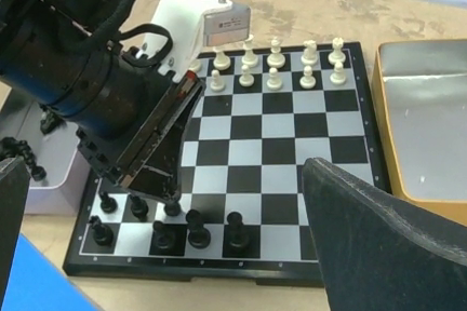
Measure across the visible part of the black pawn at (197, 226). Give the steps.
True span ~ 3.3 cm
Edges: (197, 210), (199, 248)
Apparent span = sqrt((199 - 197)**2 + (248 - 210)**2) = 38 px
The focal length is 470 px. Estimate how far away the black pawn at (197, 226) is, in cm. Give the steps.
Distance from the camera = focal length * true span / apparent span = 470 * 3.3 / 38 = 40.8 cm
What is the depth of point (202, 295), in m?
0.39
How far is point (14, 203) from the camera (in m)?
0.14
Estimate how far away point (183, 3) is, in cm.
32.9
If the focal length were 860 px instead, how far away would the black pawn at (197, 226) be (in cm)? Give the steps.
Distance from the camera = focal length * true span / apparent span = 860 * 3.3 / 38 = 74.7 cm
